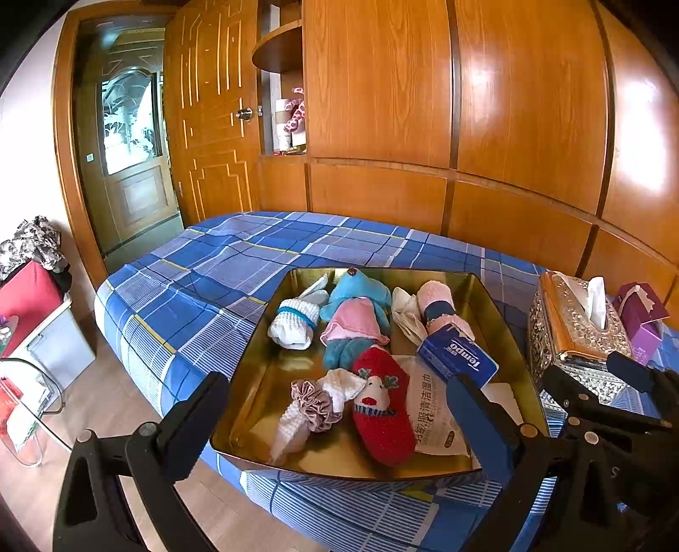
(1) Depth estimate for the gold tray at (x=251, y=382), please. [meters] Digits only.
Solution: 0.253
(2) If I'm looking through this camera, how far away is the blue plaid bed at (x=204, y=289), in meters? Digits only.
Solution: 0.423
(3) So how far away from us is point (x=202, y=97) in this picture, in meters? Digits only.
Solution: 1.036
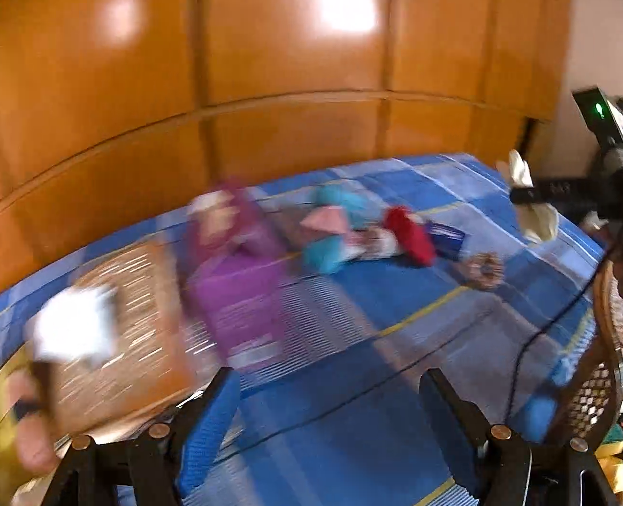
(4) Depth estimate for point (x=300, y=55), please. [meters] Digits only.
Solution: 0.446
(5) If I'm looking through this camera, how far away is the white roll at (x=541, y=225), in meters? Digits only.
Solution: 0.267
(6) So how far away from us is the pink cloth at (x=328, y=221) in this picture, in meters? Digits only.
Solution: 0.355
